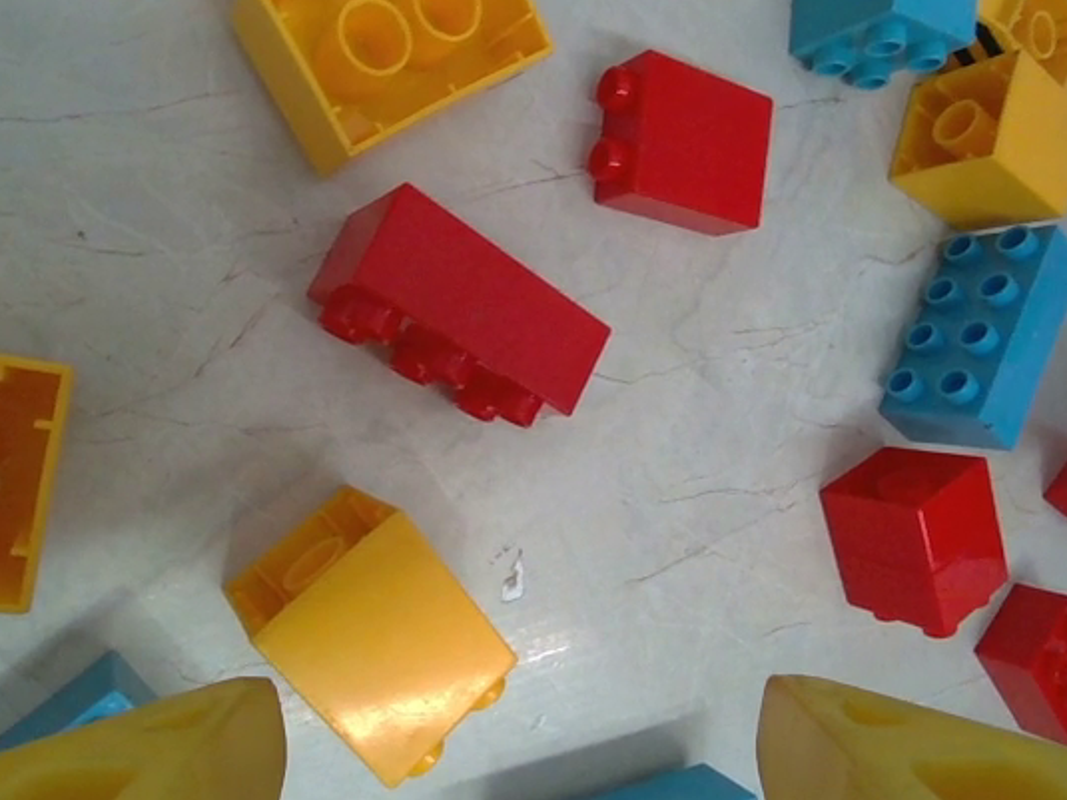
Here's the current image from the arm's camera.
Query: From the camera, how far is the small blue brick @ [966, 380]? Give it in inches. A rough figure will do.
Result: 8 in
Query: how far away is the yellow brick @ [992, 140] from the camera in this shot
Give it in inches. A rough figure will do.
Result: 8 in
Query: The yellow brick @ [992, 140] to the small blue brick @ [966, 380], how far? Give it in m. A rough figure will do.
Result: 0.07 m
